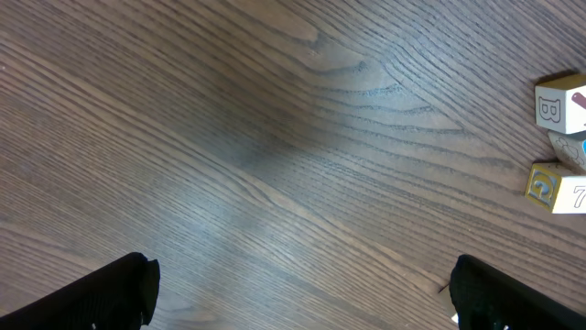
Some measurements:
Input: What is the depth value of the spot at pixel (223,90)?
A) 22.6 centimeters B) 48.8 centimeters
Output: A
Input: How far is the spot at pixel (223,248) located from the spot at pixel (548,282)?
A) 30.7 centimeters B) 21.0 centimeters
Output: A
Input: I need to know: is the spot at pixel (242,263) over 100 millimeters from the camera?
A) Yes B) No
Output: A
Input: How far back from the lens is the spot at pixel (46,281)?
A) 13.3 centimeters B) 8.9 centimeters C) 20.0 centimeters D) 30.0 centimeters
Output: D
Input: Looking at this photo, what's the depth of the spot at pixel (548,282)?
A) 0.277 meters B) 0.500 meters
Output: A
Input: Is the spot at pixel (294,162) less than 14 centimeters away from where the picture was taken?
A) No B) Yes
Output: A
